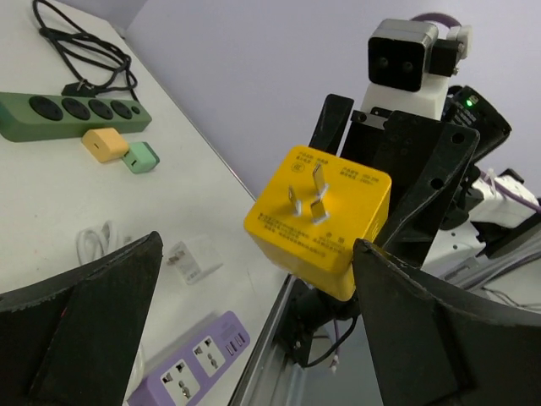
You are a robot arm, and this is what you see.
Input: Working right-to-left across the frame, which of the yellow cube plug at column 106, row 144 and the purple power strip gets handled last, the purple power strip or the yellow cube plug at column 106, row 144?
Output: the yellow cube plug
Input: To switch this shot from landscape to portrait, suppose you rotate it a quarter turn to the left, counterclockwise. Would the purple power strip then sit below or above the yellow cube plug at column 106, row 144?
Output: above
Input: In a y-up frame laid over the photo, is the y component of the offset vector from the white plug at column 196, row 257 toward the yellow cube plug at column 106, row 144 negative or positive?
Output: positive
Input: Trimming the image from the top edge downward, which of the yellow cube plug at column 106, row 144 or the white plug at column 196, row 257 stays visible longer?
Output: the white plug
